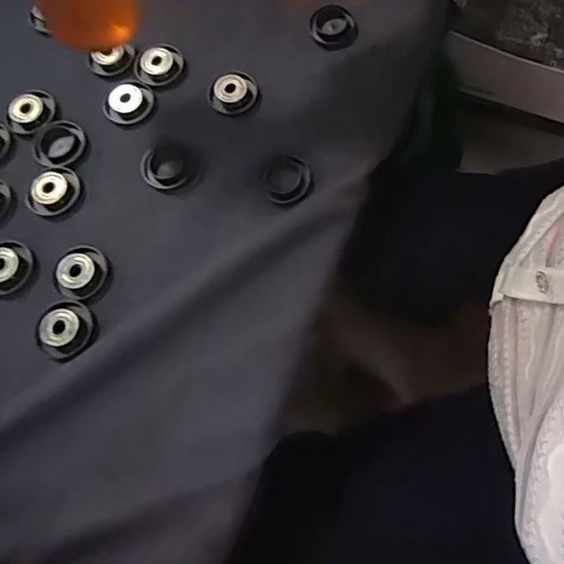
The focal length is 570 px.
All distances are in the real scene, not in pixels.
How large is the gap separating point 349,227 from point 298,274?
0.044 m

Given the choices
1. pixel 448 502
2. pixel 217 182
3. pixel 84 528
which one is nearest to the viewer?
pixel 84 528

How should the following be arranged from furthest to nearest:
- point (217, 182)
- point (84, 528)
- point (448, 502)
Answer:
1. point (448, 502)
2. point (217, 182)
3. point (84, 528)

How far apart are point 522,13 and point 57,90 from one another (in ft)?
1.998

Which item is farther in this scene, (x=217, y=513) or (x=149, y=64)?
(x=149, y=64)

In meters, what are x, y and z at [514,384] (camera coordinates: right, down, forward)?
(0.152, 0.065, 0.363)

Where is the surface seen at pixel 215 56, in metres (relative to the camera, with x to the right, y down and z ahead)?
(-0.048, -0.167, 0.408)

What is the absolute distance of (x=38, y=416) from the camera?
0.358 m

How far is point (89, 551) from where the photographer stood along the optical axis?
0.330 meters

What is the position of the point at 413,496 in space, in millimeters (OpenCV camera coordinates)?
(106, 164, 460)

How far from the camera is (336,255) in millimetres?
361

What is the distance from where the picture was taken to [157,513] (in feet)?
1.087

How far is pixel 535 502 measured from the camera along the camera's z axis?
260 mm

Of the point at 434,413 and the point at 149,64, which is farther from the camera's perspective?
the point at 434,413

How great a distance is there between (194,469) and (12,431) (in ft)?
0.353

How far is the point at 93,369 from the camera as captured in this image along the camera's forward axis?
0.362m

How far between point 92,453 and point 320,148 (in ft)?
0.733

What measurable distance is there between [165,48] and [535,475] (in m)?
0.356

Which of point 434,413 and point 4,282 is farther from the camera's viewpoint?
point 434,413

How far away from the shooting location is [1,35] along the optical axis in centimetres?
43.2

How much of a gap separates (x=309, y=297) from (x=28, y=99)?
0.779 feet

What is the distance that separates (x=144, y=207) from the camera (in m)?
0.380

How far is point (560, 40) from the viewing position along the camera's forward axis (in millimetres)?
692
